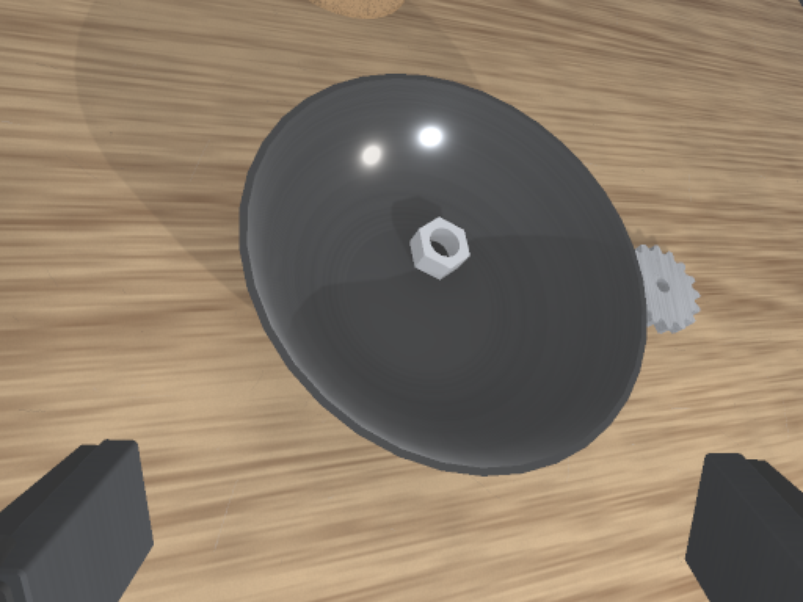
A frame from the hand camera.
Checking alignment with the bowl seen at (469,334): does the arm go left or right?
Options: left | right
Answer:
right
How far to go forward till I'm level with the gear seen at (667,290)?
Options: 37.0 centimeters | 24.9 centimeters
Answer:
24.9 centimeters
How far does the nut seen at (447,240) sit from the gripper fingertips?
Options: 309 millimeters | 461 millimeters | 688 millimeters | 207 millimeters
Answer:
207 millimeters
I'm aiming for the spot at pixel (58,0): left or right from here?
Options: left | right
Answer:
left
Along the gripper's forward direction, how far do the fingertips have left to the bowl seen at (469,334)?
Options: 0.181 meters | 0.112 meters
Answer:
0.181 meters
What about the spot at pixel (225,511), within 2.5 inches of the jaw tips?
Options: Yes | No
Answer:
No
